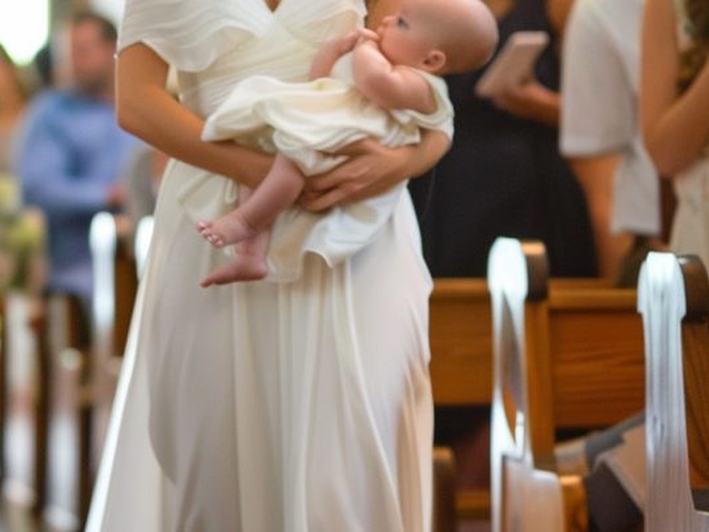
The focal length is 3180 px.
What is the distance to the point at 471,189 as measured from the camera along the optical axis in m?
8.38

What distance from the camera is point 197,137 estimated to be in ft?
16.3

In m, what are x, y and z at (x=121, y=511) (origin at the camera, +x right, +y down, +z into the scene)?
(-0.39, 0.42, 5.37)

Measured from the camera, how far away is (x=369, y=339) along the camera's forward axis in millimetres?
4993

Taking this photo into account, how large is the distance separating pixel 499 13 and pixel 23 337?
5584mm

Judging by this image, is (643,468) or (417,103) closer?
(417,103)

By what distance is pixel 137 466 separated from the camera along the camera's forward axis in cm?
537

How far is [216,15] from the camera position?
16.7 ft

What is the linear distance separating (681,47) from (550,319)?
590 millimetres

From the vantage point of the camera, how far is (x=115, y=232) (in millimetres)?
9397

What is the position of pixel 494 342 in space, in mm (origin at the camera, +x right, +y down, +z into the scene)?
(294, 161, 6683)

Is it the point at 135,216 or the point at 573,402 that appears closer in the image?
the point at 573,402

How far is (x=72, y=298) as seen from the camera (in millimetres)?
11342

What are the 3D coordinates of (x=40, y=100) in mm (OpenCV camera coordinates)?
(-1264, -667, 12769)

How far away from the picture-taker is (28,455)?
1390 centimetres

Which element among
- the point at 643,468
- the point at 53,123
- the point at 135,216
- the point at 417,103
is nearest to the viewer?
the point at 417,103

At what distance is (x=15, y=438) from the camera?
14409mm

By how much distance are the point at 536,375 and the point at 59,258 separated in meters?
5.84

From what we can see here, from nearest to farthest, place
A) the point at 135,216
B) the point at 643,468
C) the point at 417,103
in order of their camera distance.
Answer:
the point at 417,103 → the point at 643,468 → the point at 135,216

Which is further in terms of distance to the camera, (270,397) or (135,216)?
(135,216)

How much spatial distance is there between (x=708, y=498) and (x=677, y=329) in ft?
0.88

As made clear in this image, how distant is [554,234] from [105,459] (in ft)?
10.4

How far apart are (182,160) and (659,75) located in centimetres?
146
